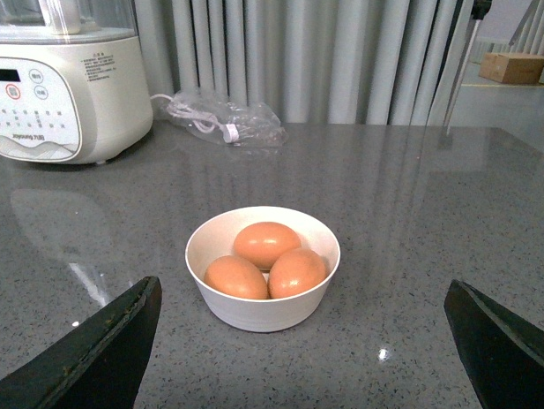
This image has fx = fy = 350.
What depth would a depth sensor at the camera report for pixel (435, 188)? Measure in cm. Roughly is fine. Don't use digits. forty-seven centimetres
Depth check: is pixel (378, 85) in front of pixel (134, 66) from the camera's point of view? no
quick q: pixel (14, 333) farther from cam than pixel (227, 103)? no
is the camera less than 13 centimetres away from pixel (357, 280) no
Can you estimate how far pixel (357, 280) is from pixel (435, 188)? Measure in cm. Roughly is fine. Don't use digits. twenty-three centimetres
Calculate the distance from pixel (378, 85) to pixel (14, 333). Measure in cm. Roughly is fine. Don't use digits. sixty-eight centimetres
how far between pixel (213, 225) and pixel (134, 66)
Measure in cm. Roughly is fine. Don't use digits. thirty-six centimetres
